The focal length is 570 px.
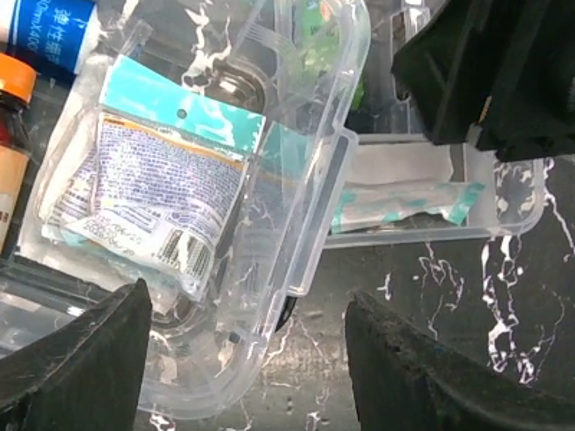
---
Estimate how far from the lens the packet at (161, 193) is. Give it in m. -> 0.255
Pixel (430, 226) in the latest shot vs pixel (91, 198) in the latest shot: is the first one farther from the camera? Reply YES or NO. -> YES
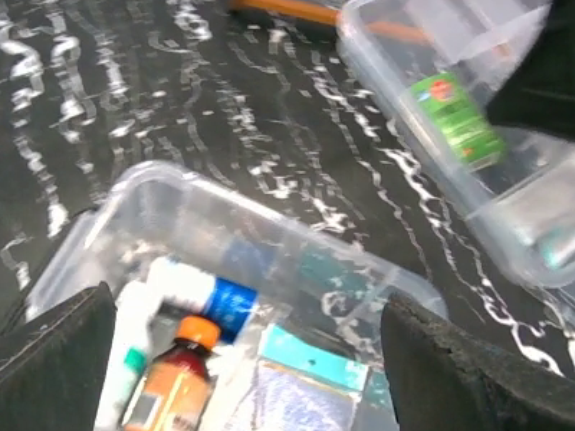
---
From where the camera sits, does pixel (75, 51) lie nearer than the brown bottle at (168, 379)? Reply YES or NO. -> NO
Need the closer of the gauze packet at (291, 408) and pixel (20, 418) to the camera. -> pixel (20, 418)
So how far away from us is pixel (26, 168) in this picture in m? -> 0.451
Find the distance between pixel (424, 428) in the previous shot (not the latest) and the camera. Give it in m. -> 0.081
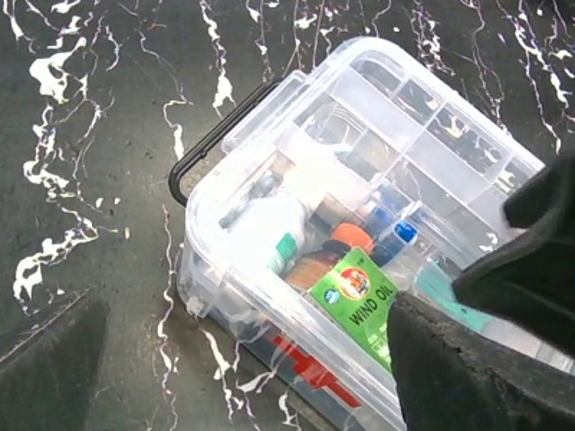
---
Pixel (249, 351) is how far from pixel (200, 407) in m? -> 0.046
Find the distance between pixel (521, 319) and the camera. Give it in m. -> 0.229
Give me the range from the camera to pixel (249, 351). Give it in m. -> 0.357
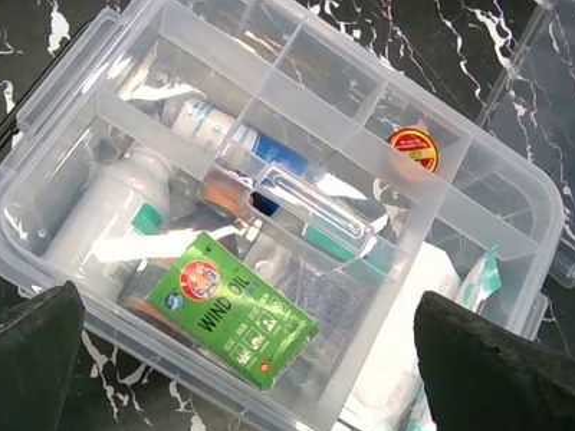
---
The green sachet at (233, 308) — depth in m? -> 0.207
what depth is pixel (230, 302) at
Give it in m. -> 0.208
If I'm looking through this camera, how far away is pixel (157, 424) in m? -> 0.304
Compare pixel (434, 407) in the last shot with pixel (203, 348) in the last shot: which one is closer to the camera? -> pixel (434, 407) in the last shot
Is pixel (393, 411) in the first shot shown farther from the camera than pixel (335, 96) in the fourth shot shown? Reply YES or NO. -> NO
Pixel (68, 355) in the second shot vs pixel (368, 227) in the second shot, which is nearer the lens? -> pixel (68, 355) in the second shot
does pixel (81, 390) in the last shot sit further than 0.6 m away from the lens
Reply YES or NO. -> NO
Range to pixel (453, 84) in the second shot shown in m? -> 0.339
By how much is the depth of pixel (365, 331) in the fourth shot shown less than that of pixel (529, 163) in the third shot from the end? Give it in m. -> 0.120
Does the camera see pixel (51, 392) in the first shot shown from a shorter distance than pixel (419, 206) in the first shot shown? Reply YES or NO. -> YES
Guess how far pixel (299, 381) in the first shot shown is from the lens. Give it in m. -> 0.320
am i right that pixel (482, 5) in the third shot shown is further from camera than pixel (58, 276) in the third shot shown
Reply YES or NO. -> YES
